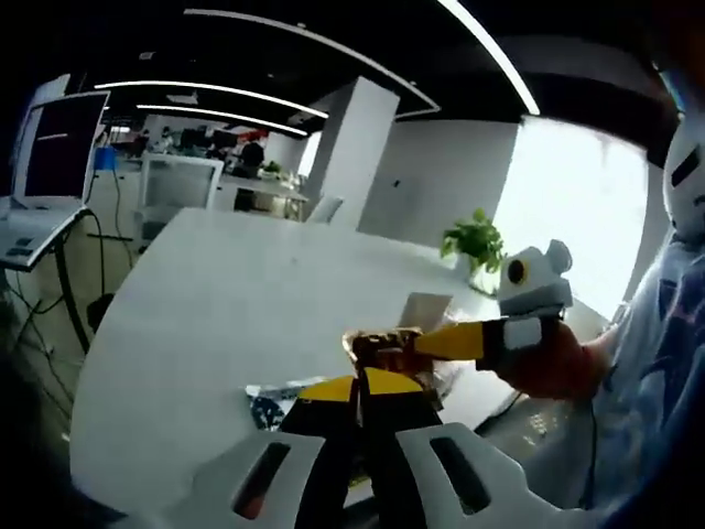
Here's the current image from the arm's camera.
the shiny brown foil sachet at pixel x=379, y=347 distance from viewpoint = 14cm
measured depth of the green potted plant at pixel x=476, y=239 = 110cm
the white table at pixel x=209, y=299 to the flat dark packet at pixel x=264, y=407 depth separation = 15cm
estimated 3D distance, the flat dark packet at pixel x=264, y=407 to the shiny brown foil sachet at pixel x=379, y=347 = 19cm
